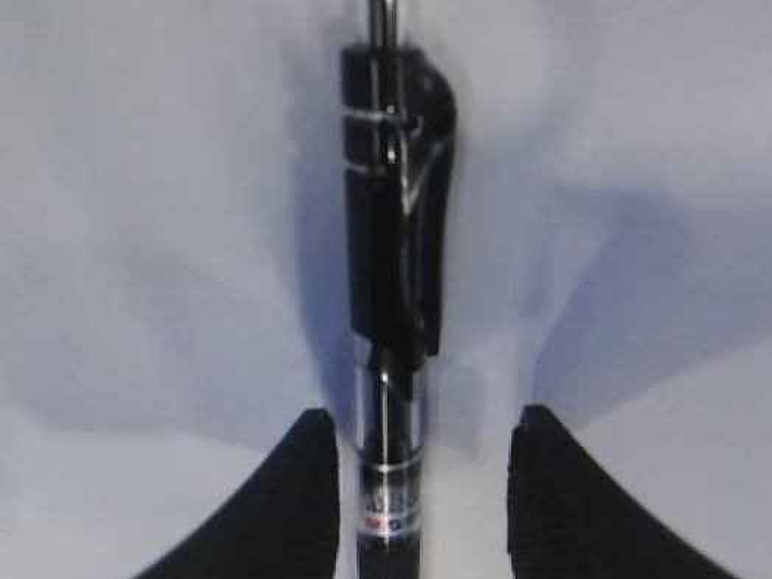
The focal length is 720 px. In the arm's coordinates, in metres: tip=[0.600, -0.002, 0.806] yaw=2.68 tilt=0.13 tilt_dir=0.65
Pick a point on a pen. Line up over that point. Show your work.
Pen: pixel (392, 290)
Where the gripper would land: (420, 427)
Offset right in the image ≈ -0.005 m
Offset up in the image ≈ 0.026 m
Image right, in the arm's axes = (cos(yaw), sin(yaw)) = (cos(2.68), sin(2.68)) = (-0.895, 0.445)
Image up, in the arm's axes = (-sin(yaw), cos(yaw)) = (-0.445, -0.895)
Move = offset right * image right + offset up * image up = -0.005 * (-0.895, 0.445) + 0.026 * (-0.445, -0.895) = (-0.007, -0.025) m
Target = tip + move = (0.600, -0.002) + (-0.007, -0.025) = (0.593, -0.027) m
Length of the move = sqrt((-0.007)^2 + (-0.025)^2) = 0.026 m
Lined up to begin with (within 0.02 m)? 0.026 >= 0.02, so no
